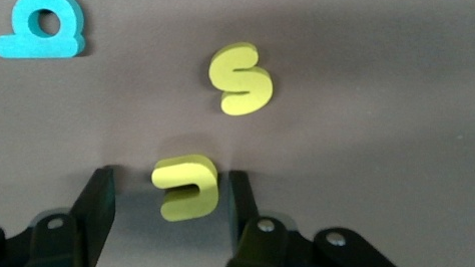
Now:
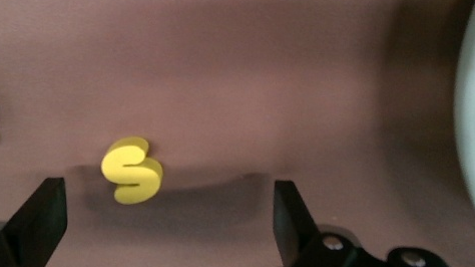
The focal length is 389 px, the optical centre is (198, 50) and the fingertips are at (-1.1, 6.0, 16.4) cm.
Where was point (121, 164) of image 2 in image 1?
[231, 68]
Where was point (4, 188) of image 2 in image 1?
[97, 103]
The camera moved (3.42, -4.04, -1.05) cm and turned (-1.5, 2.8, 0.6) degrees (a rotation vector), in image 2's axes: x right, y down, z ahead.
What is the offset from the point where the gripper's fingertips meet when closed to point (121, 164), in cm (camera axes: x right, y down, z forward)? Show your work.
In image 1: (231, 68)
Lens distortion: small
Without the rotation = (231, 68) rotated by (1.5, -2.8, -0.6) degrees = (212, 58)
Parallax in y = 58 - 164 = -106 px
Pixels from centre = 58 - 50 = 8 px
Depth = (focal length * move down - pixels from centre * move ahead) / parallax = (389 * (-4.04) - 8 * (-1.05)) / (-106) = (-1571.56 - (-8.4)) / (-106) = -1563.16 / (-106) = 14.7 cm
Right of the camera = (x - centre x) * depth / focal length = (121 - 198) * 14.7 / 389 = -2.9 cm
Down from the camera = (y - centre y) * depth / focal length = (164 - 50) * 14.7 / 389 = 4.3 cm
Offset = (right, down, depth) - fingertips = (-2.9, 4.3, 14.7) - (-1.1, 6.0, 16.4) = (-1.8, -1.7, -1.7) cm
If I closed now, would that point be between the fingertips? no
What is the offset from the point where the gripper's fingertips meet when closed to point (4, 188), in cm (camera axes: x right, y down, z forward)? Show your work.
In image 1: (97, 103)
Lens distortion: small
Without the rotation = (97, 103) rotated by (1.5, -2.8, -0.6) degrees = (77, 94)
Parallax in y = 94 - 188 = -94 px
Pixels from centre = 94 - 50 = 44 px
Depth = (focal length * move down - pixels from centre * move ahead) / parallax = (389 * (-4.04) - 44 * (-1.05)) / (-94) = (-1571.56 - (-46.2)) / (-94) = -1525.36 / (-94) = 16.2 cm
Right of the camera = (x - centre x) * depth / focal length = (4 - 198) * 16.2 / 389 = -8.1 cm
Down from the camera = (y - centre y) * depth / focal length = (188 - 50) * 16.2 / 389 = 5.7 cm
Offset = (right, down, depth) - fingertips = (-8.1, 5.7, 16.2) - (-1.1, 6.0, 16.4) = (-7.0, -0.3, -0.2) cm
If I closed now, would that point be between the fingertips? no
